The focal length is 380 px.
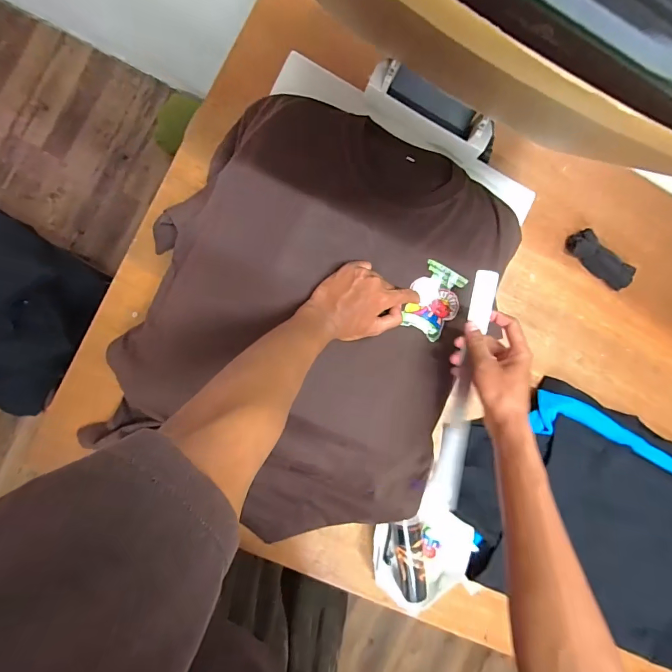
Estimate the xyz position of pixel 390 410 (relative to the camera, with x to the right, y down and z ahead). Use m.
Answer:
(0.080, 0.109, 0.561)

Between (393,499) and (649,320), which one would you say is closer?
(393,499)

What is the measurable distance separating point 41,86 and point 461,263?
1719 millimetres

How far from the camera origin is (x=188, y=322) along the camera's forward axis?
1.685ft

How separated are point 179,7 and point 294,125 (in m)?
1.018

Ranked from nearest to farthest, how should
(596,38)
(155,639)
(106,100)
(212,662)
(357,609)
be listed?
1. (155,639)
2. (596,38)
3. (212,662)
4. (106,100)
5. (357,609)

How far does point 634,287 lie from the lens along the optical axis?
27.62 inches

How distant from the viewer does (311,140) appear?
0.523 meters

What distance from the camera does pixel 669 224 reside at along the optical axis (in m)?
0.674

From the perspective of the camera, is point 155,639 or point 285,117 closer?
point 155,639

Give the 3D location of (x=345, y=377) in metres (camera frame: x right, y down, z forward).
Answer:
(0.014, 0.060, 0.550)

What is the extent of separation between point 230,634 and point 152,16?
5.102 ft

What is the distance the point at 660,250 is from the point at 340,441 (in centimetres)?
66.1

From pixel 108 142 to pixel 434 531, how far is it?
1.631 metres

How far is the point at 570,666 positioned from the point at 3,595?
36.7cm

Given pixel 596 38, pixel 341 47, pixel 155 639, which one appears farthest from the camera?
pixel 341 47

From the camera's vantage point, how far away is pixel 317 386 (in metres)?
0.538

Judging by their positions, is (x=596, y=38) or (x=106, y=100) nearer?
(x=596, y=38)

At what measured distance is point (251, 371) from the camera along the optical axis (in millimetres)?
306

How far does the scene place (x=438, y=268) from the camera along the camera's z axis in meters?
0.555

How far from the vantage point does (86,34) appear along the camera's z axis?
4.314 ft

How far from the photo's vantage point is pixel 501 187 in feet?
1.968

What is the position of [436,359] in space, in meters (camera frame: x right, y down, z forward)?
(0.147, 0.035, 0.561)
